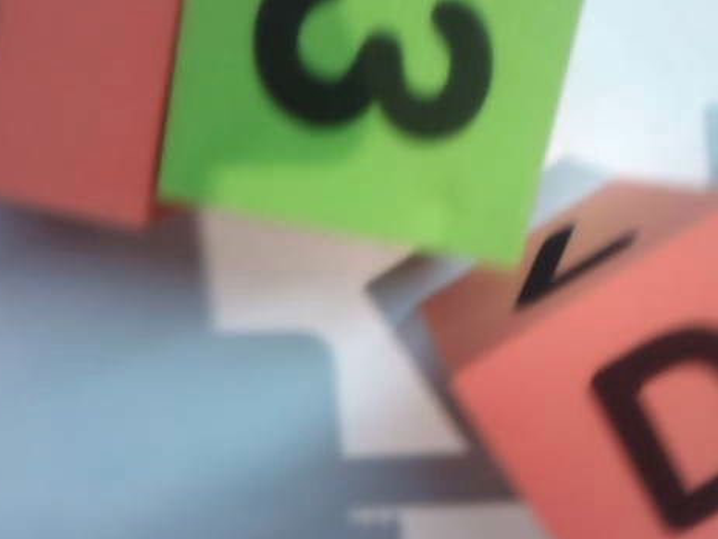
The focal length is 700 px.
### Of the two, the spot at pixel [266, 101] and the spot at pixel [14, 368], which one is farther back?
Farther: the spot at pixel [14, 368]

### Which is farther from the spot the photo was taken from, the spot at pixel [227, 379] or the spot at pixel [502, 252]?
Probably the spot at pixel [227, 379].

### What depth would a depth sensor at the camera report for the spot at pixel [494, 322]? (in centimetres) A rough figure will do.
The spot at pixel [494, 322] sits about 11 cm away.

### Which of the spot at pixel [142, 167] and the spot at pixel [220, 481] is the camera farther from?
It's the spot at pixel [220, 481].

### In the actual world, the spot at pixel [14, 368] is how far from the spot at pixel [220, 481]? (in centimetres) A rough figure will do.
My estimate is 5 cm.

